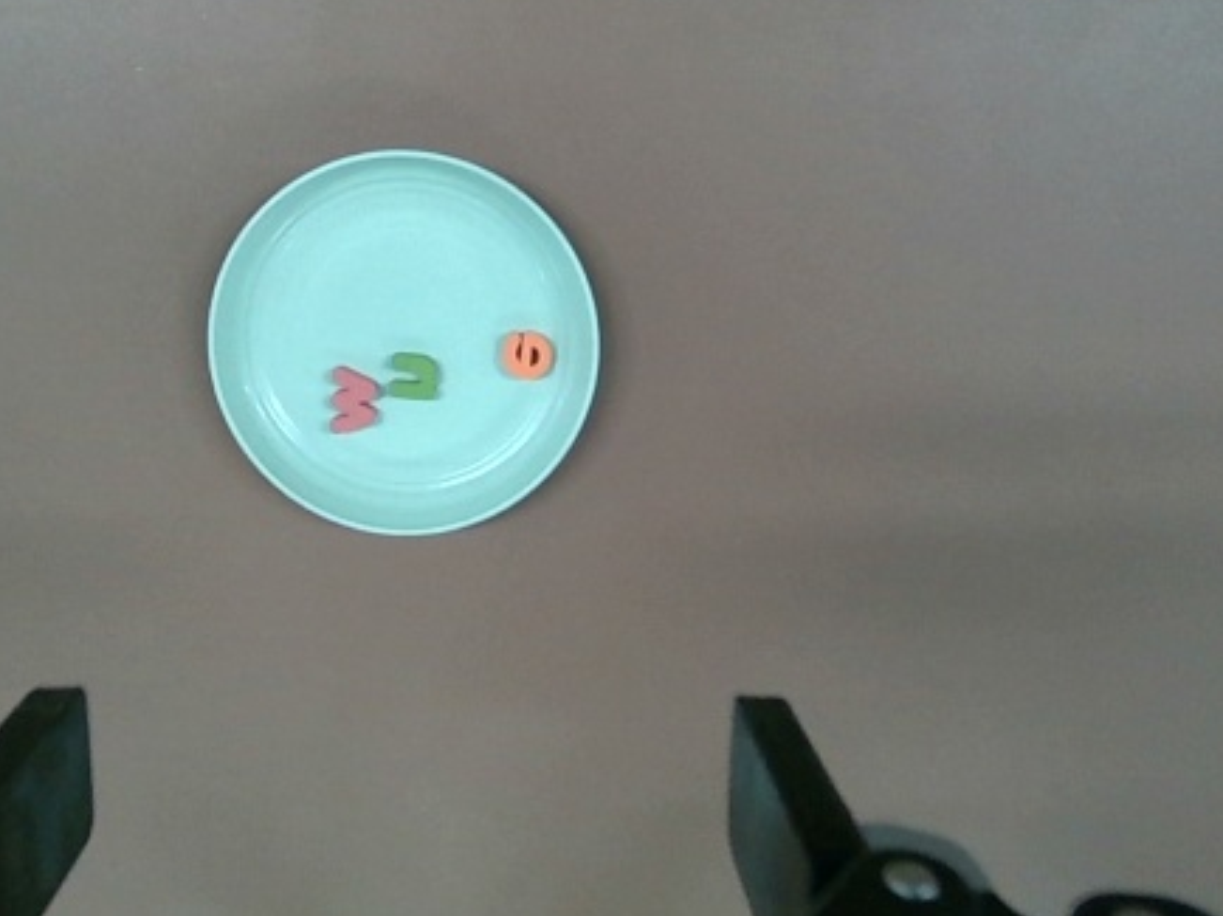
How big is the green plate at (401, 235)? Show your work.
Actual size ≈ 19.8 cm
Edge pixels: (210, 321), (597, 364)
Size in pixels = √((597 - 210)² + (364 - 321)²) = 389 px
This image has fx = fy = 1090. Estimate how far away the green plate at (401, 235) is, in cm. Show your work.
Distance from the camera = focal length · actual size / size in pixels = 1090 · 19.8 / 389 = 55.5 cm
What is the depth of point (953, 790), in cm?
60.8
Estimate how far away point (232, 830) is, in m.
0.631
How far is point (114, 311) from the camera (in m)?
0.583
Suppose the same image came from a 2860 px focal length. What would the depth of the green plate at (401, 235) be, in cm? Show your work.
Distance from the camera = focal length · actual size / size in pixels = 2860 · 19.8 / 389 = 145.6 cm
